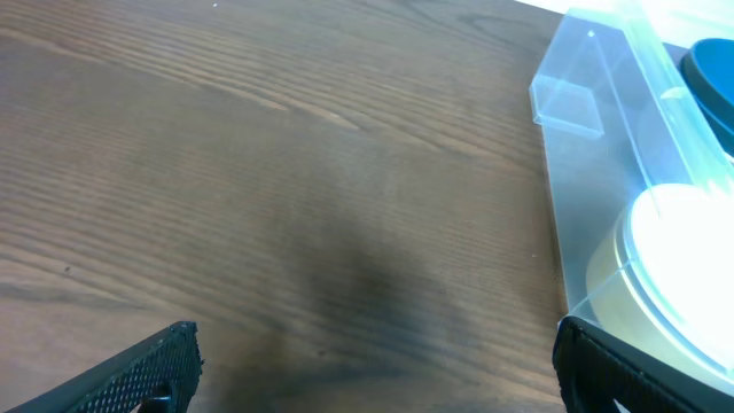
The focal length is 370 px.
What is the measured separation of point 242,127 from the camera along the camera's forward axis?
29.0 centimetres

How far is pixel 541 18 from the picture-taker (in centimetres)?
51.5

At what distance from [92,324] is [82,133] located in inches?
5.66

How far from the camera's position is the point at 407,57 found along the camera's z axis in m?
0.39

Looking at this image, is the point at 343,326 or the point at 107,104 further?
the point at 107,104

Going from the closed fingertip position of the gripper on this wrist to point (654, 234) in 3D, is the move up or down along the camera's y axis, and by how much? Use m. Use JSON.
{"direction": "up", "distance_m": 0.020}

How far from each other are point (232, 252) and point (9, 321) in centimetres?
10.9

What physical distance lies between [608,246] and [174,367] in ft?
0.77

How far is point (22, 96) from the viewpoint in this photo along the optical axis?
268mm

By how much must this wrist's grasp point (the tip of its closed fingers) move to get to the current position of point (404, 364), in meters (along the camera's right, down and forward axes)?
(0.021, 0.055, 0.114)

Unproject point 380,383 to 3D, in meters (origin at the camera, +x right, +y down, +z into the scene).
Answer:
(0.006, 0.096, 0.201)

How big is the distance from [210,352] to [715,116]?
1.192 feet

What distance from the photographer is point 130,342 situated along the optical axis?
19.0 cm

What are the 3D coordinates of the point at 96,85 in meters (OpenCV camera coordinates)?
(-0.213, -0.095, 0.288)

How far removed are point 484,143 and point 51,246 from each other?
12.60 inches

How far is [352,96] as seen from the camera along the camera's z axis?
1.107 ft

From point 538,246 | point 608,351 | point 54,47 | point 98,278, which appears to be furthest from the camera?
point 54,47

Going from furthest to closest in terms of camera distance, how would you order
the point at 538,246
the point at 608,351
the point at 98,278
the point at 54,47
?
the point at 54,47 > the point at 538,246 > the point at 98,278 > the point at 608,351

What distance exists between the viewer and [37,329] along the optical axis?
185mm

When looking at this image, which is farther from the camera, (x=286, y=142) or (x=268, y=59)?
(x=268, y=59)

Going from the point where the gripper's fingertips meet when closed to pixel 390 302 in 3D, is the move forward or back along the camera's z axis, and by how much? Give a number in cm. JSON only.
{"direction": "forward", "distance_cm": 13.4}

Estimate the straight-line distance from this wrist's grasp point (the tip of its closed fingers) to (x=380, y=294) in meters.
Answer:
0.14

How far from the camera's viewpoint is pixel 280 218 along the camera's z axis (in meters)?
0.25

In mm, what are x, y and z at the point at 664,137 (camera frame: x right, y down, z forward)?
(138, -33, 172)

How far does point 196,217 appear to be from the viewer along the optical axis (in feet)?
0.78

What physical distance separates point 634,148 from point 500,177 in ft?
0.37

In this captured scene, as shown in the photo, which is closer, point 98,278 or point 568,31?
point 98,278
